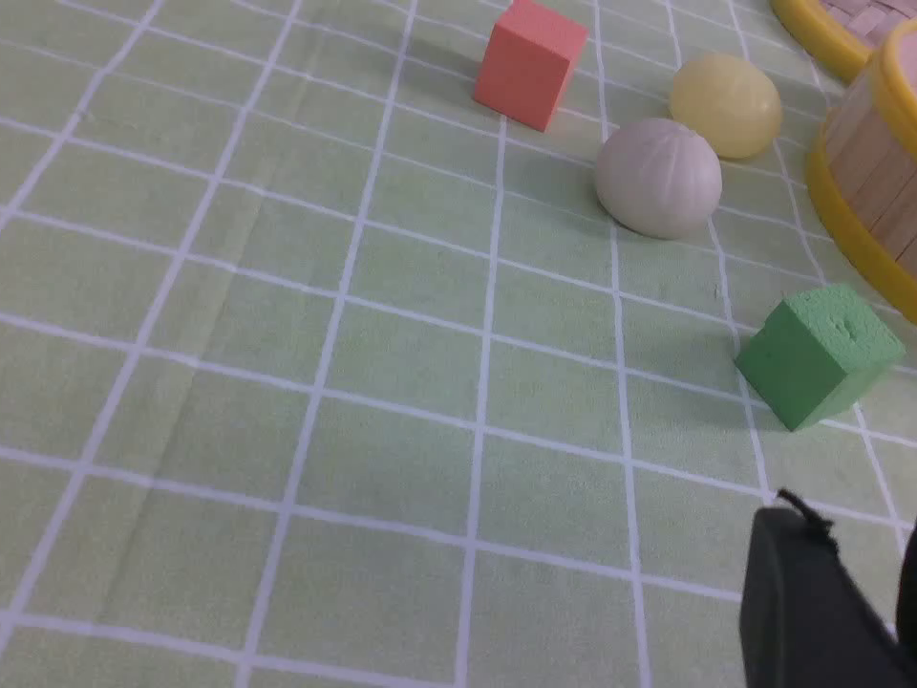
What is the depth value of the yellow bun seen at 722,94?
about 38.8 centimetres
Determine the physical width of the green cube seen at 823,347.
about 4.8 centimetres
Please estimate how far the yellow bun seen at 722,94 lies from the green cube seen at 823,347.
about 15.8 centimetres
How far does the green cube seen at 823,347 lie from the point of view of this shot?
about 28.0 centimetres
